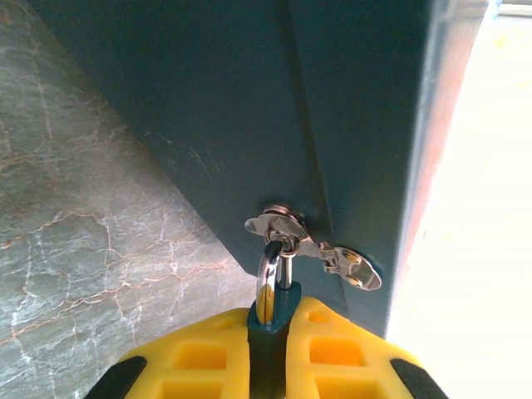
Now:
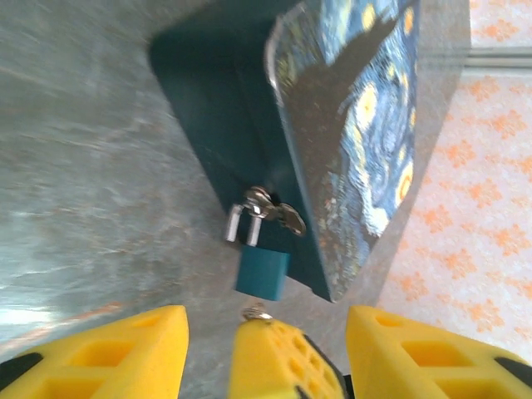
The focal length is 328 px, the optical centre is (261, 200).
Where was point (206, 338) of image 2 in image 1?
hidden
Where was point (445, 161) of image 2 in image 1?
[454, 127]
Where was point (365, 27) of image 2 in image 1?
out of view
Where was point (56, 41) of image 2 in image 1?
out of view
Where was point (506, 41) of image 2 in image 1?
out of view
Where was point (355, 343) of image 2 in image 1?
on the gripper
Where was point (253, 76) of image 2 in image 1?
moved
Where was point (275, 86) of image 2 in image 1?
out of view
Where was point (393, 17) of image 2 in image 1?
out of view
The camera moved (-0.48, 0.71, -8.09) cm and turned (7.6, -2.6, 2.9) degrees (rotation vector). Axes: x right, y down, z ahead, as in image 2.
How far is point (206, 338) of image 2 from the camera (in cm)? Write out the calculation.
In image 1: hidden, so can't triangulate
Estimated depth ≈ 23.8 cm
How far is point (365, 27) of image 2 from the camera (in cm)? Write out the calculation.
In image 1: out of view, so can't triangulate
Estimated depth ≈ 14.0 cm
